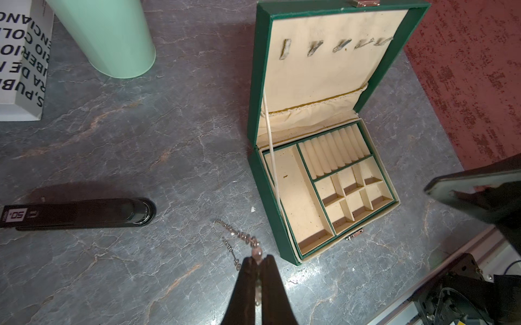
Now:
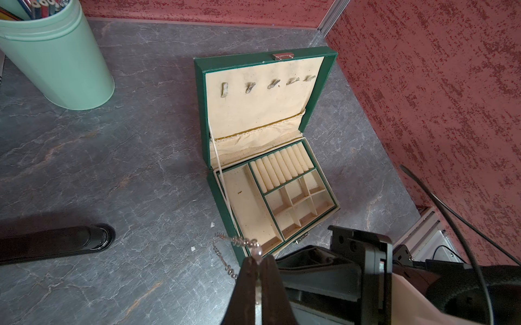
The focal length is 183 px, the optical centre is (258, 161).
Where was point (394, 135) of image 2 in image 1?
[462, 123]
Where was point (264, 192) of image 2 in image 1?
[314, 178]
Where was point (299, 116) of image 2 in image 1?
[358, 92]
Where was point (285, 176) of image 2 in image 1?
[337, 162]
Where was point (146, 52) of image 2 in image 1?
[187, 18]
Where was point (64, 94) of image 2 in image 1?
[108, 59]
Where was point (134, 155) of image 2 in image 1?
[175, 128]
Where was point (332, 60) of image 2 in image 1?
[420, 16]
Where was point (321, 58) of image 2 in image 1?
[403, 14]
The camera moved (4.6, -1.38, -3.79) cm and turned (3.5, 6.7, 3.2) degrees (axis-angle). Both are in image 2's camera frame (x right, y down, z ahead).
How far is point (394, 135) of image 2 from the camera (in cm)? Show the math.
Same point in image 1: (462, 123)
Lens distortion: small
With the camera's turn undone = (462, 123) rotated by (-3.5, -6.7, -3.2) degrees = (416, 129)
Shift in x = 416 - 394 = 22 px
Pixels from centre = 416 - 258 = 158 px
Depth = (focal length * move right - pixels from centre * move ahead) / shift = (183 * 4.6 - 158 * (-3.79)) / 22 = (841.8 - (-598.82)) / 22 = 1440.62 / 22 = 65.5 cm
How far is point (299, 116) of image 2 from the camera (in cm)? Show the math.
Same point in image 1: (358, 92)
Lens distortion: small
With the camera's turn undone = (358, 92) rotated by (-3.5, -6.7, -3.2) degrees = (327, 103)
Shift in x = 327 - 299 = 28 px
Pixels from centre = 327 - 258 = 69 px
Depth = (focal length * move right - pixels from centre * move ahead) / shift = (183 * 4.6 - 69 * (-3.79)) / 28 = (841.8 - (-261.51)) / 28 = 1103.31 / 28 = 39.4 cm
